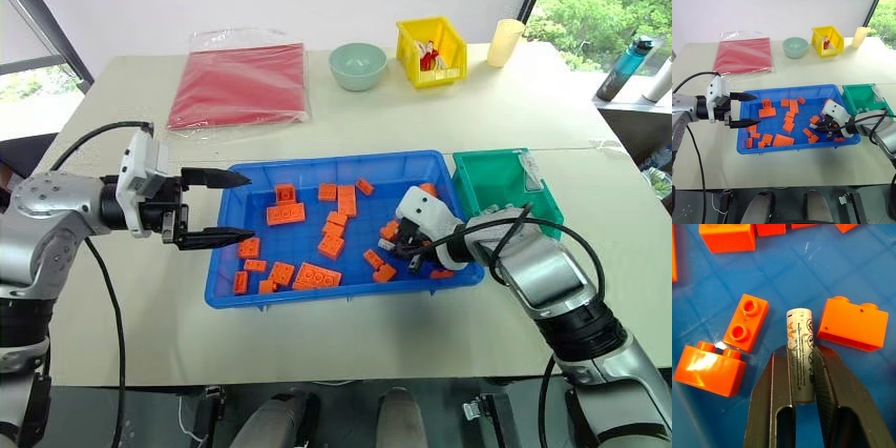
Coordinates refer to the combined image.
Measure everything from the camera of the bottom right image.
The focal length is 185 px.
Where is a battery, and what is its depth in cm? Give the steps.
Position in the image: (800, 355)
Edges: (799, 308), (802, 402)
Span in the image = √((802 - 799)² + (402 - 308)²) = 94 px
True span ≈ 4.8 cm
Distance from the camera = focal length × true span / span in the image = 185 × 4.8 / 94 = 9.4 cm
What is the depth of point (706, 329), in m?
0.12
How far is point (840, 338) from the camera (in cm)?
10.0
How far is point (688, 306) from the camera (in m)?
0.12
